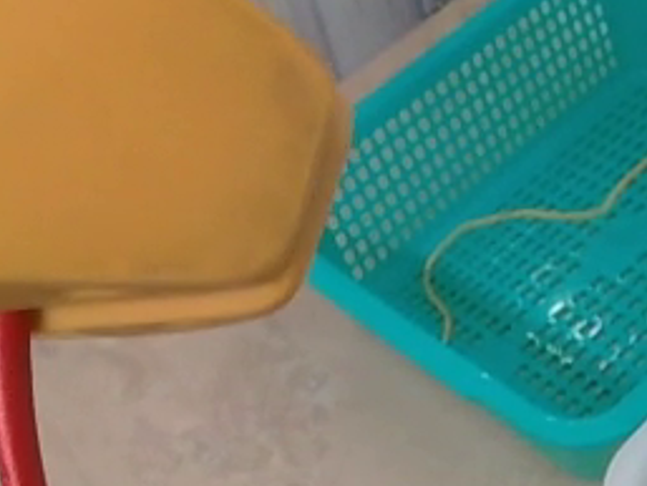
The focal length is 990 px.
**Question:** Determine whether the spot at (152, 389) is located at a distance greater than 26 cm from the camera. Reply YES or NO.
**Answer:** YES

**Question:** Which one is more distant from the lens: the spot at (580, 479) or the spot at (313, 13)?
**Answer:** spot at (313, 13)

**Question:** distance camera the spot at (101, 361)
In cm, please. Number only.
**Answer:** 65.8

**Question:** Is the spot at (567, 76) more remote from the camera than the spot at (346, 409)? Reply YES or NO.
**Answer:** YES

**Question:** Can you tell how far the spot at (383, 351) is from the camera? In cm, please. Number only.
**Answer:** 60.2

